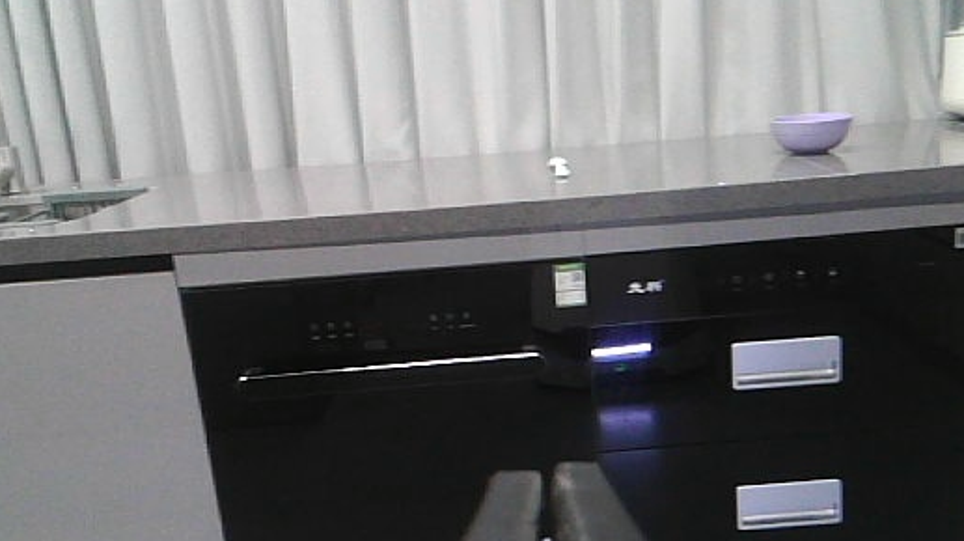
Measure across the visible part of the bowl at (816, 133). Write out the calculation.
Actual size ≈ 11.3 cm
Edge pixels: (772, 133), (845, 133)
Apparent size = 845 - 772 = 73 px
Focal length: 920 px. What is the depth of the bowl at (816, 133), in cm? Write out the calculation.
Distance = focal length · actual size / apparent size = 920 · 11.3 / 73 = 142.4 cm
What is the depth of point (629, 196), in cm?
130.9
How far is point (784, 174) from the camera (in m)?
1.36
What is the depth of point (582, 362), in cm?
138.0
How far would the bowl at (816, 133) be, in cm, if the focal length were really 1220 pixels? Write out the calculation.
Distance = focal length · actual size / apparent size = 1220 · 11.3 / 73 = 188.8 cm
